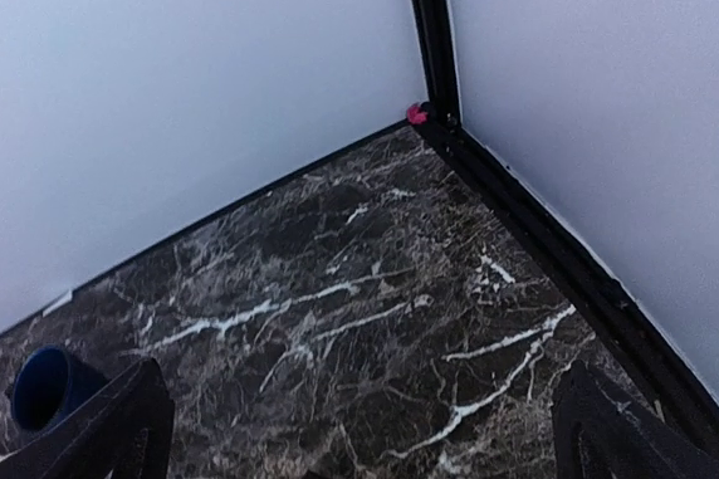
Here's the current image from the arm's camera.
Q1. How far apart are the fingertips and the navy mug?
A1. 405 mm

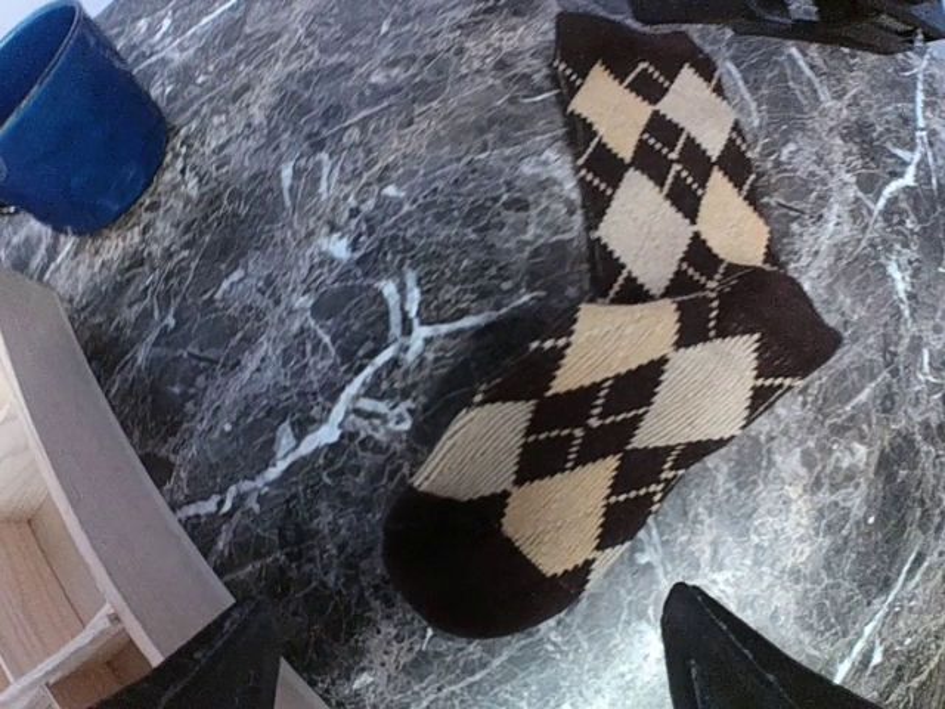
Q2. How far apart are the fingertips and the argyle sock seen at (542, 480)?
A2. 71 mm

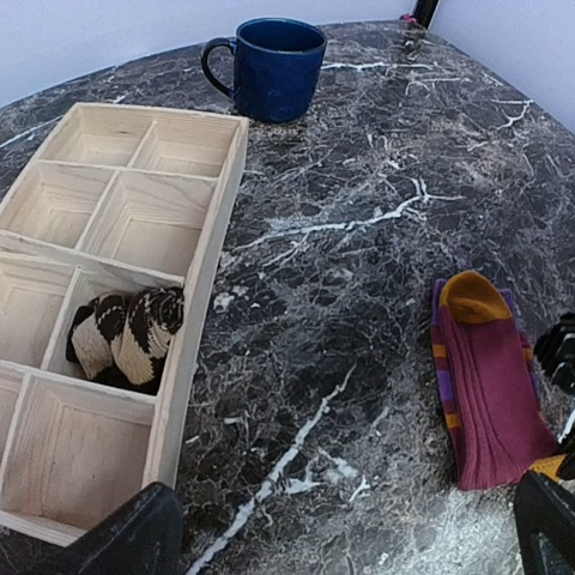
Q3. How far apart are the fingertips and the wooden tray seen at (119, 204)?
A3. 258 mm

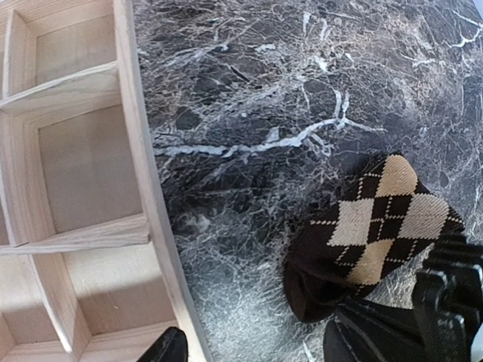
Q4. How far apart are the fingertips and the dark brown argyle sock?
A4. 145 mm

